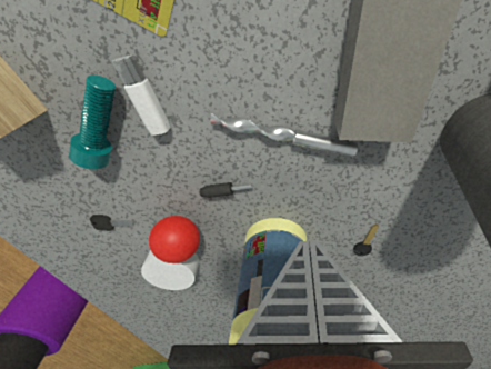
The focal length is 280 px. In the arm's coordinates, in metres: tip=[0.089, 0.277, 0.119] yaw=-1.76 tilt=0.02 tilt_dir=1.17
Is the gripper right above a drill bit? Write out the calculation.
Drill bit: pixel (289, 136)
Where the gripper would land: (301, 142)
Offset right in the image ≈ -0.009 m
Offset up in the image ≈ 0.003 m
Image right, in the arm's axes = (cos(yaw), sin(yaw)) = (cos(-1.76), sin(-1.76)) = (-0.188, -0.982)
Image up, in the arm's axes = (-sin(yaw), cos(yaw)) = (0.982, -0.188)
Move = offset right × image right + offset up × image up = -0.009 × (-0.188, -0.982) + 0.003 × (0.982, -0.188) = (0.005, 0.008) m
Target = tip + move = (0.089, 0.277) + (0.005, 0.008) = (0.094, 0.285) m
Distance to move = √(0.005² + 0.008²) = 0.009 m
Lined up (within 0.02 m)? 0.009 < 0.02, so yes
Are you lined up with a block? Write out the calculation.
Block: pixel (393, 52)
Where the gripper would land: (301, 142)
Offset right in the image ≈ 0.046 m
Offset up in the image ≈ 0.064 m
Image right, in the arm's axes = (cos(yaw), sin(yaw)) = (cos(-1.76), sin(-1.76)) = (-0.188, -0.982)
Image up, in the arm's axes = (-sin(yaw), cos(yaw)) = (0.982, -0.188)
Move = offset right × image right + offset up × image up = 0.046 × (-0.188, -0.982) + 0.064 × (0.982, -0.188) = (0.054, -0.057) m
Target = tip + move = (0.089, 0.277) + (0.054, -0.057) = (0.143, 0.220) m
Distance to move = √(0.054² + (-0.057)²) = 0.079 m
Lined up (within 0.02 m)? 0.079 ≥ 0.02, so no
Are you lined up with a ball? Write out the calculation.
Ball: pixel (173, 239)
Where the gripper would land: (301, 142)
Offset right in the image ≈ -0.104 m
Offset up in the image ≈ -0.077 m
Image right, in the arm's axes = (cos(yaw), sin(yaw)) = (cos(-1.76), sin(-1.76)) = (-0.188, -0.982)
Image up, in the arm's axes = (-sin(yaw), cos(yaw)) = (0.982, -0.188)
Move = offset right × image right + offset up × image up = -0.104 × (-0.188, -0.982) + (-0.077) × (0.982, -0.188) = (-0.056, 0.117) m
Target = tip + move = (0.089, 0.277) + (-0.056, 0.117) = (0.033, 0.394) m
Distance to move = √((-0.056)² + 0.117²) = 0.130 m
Lined up (within 0.02 m)? 0.130 ≥ 0.02, so no
